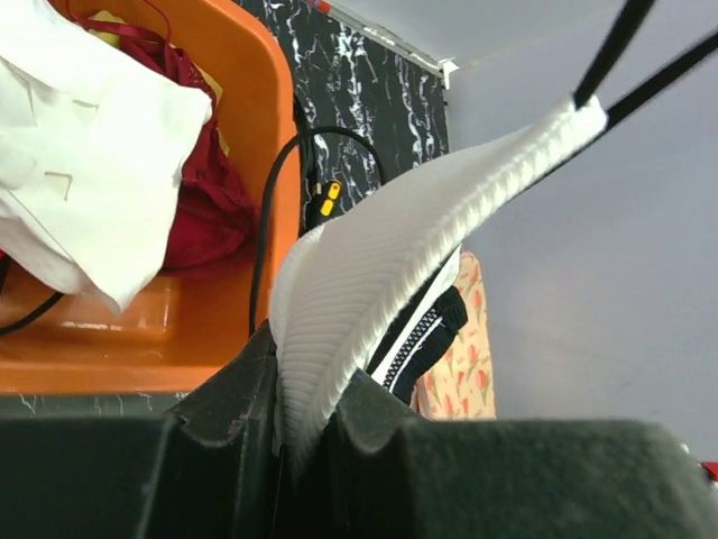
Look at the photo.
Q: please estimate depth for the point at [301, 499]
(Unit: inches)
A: I'd estimate 3.3 in.
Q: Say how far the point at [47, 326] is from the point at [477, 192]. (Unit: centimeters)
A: Just about 31.6 cm.
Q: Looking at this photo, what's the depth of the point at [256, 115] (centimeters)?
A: The depth is 38.7 cm.
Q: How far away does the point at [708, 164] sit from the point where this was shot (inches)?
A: Somewhere near 26.2 in.
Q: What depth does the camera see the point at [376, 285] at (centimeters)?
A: Its depth is about 8.7 cm.
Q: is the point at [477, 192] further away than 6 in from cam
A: no
